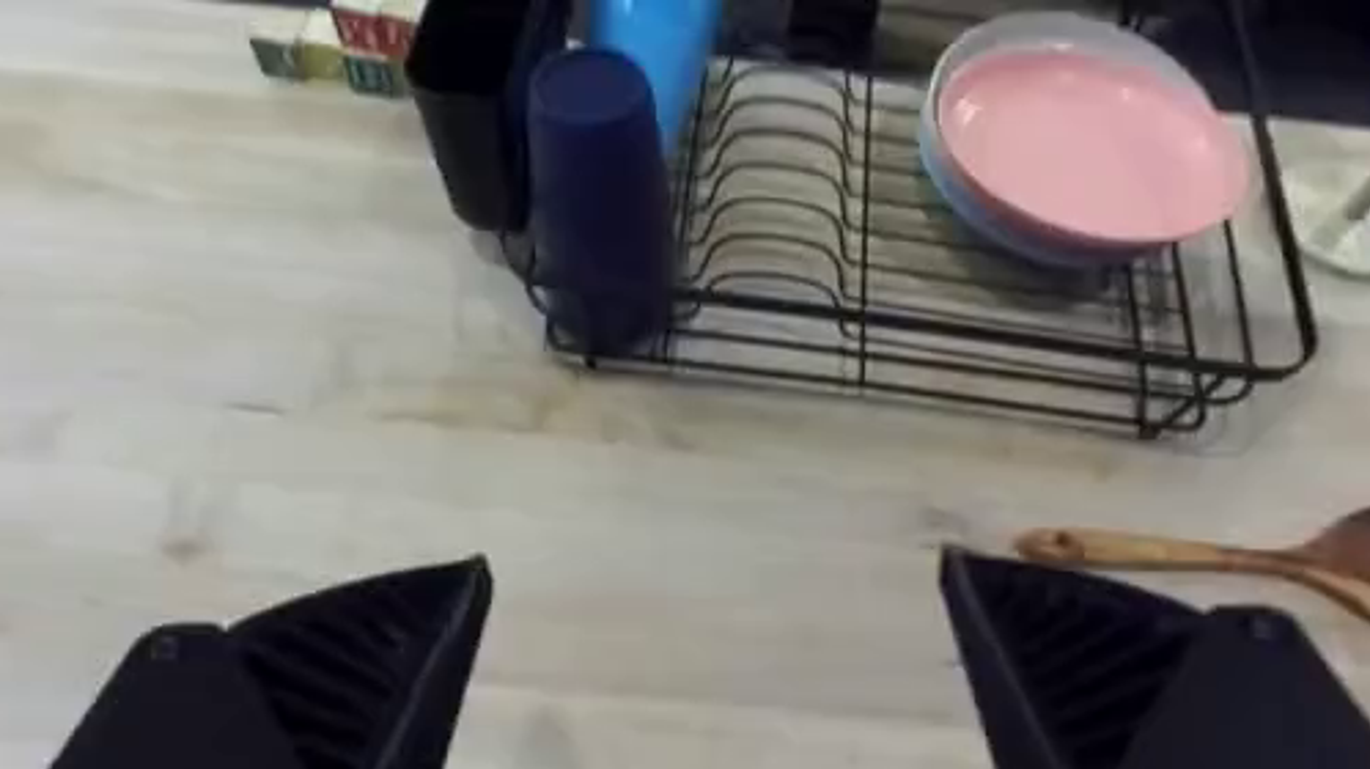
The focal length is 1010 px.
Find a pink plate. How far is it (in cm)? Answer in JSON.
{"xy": [1085, 135], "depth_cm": 60.7}
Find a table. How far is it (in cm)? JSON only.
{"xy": [141, 358], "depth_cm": 54.3}
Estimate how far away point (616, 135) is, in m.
0.431
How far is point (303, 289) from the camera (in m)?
0.571
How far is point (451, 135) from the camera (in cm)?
49.7
